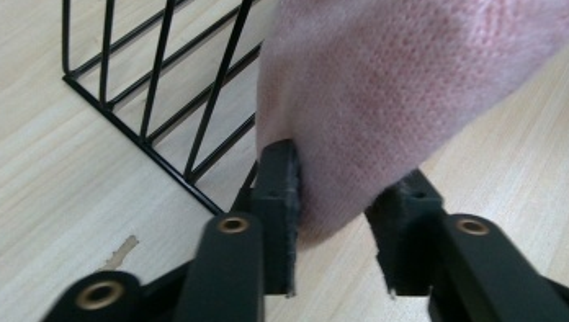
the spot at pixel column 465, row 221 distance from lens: 7.1 cm
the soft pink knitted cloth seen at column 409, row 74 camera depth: 6.4 cm
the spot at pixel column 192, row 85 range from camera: 21.8 cm
